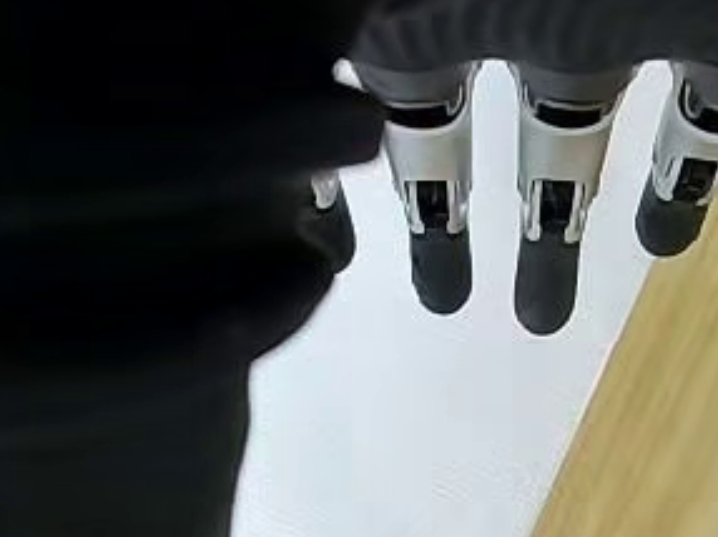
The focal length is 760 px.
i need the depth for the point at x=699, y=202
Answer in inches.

I'd estimate 5 in.

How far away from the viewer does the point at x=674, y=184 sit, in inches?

5 in or so.

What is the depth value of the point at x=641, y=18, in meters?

Depth: 0.07 m.

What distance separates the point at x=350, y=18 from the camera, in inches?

It's 2 in away.

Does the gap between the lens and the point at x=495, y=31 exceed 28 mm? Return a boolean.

true

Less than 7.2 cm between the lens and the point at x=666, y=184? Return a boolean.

false

